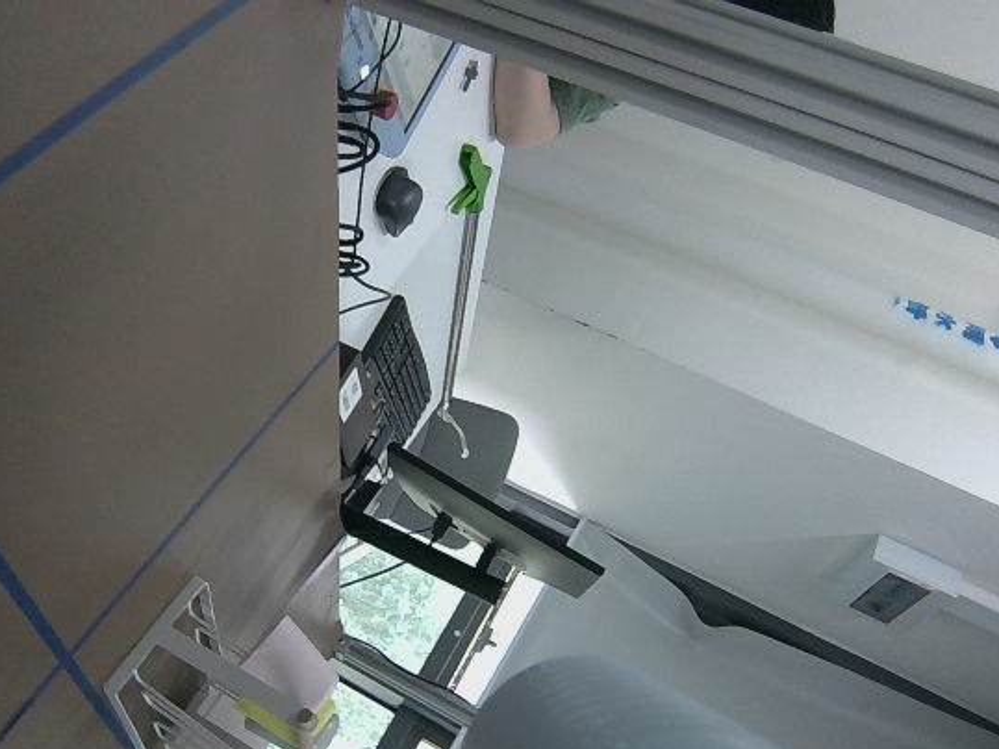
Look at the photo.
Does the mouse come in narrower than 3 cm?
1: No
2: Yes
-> 1
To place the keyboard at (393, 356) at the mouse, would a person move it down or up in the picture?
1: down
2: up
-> 2
